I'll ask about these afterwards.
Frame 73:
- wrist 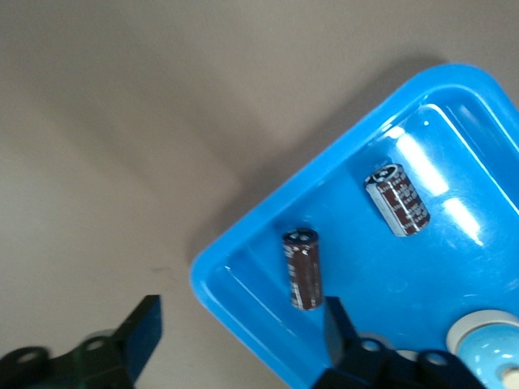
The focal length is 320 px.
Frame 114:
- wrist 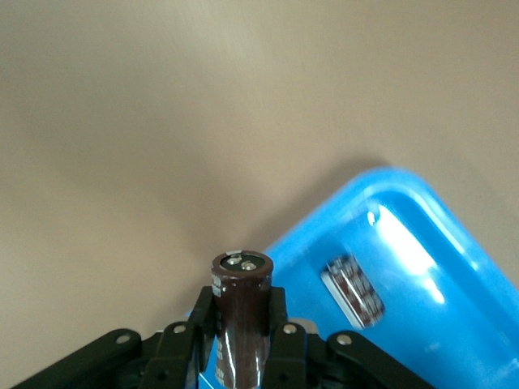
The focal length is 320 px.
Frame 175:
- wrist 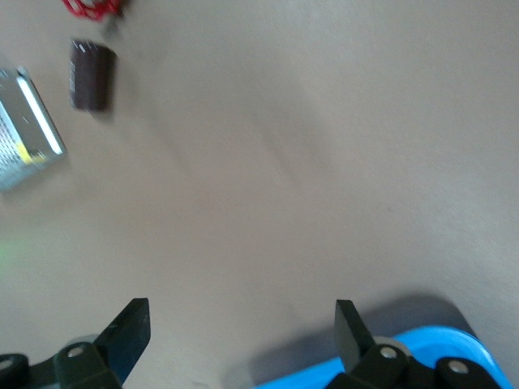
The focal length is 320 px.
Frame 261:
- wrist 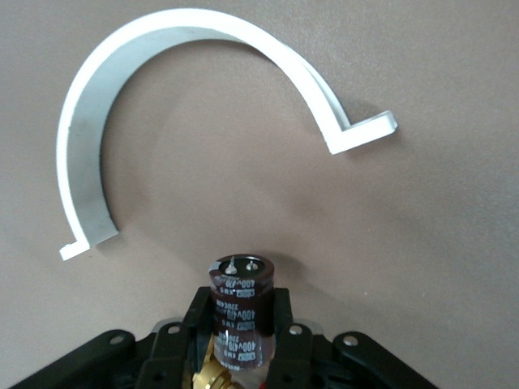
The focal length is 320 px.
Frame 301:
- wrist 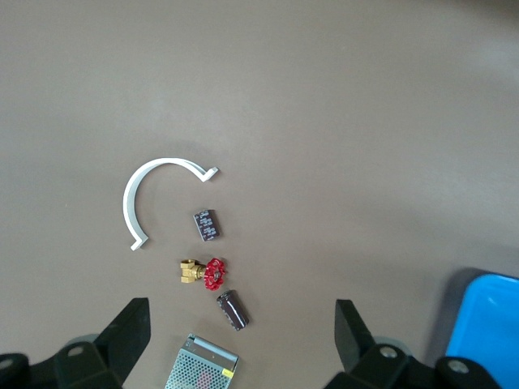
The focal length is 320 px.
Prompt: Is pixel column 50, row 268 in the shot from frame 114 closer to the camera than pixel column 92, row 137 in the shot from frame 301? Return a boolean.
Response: true

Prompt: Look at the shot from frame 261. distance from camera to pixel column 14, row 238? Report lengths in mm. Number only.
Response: 239

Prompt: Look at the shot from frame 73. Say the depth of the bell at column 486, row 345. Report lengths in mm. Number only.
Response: 249

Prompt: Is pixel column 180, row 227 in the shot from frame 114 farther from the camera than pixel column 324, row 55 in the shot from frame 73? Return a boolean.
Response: true

